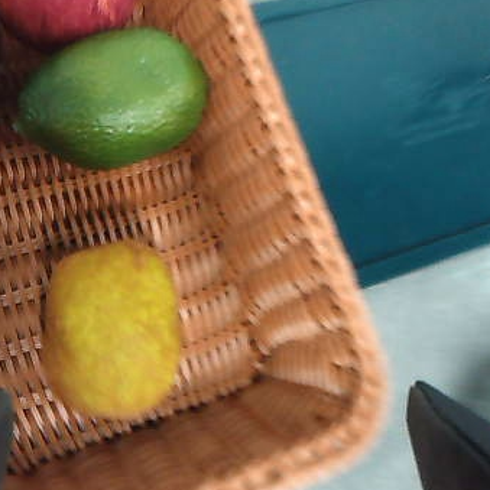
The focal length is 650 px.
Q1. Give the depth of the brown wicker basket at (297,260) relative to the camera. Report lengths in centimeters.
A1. Approx. 27.7 cm

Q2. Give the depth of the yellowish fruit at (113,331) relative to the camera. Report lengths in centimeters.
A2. Approx. 24.8 cm

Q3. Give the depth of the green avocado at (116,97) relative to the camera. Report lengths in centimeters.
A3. Approx. 26.7 cm

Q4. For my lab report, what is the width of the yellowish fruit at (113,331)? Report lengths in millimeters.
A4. Approx. 53 mm

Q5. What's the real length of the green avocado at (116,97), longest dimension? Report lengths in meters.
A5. Approx. 0.082 m

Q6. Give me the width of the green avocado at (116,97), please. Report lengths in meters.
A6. Approx. 0.055 m

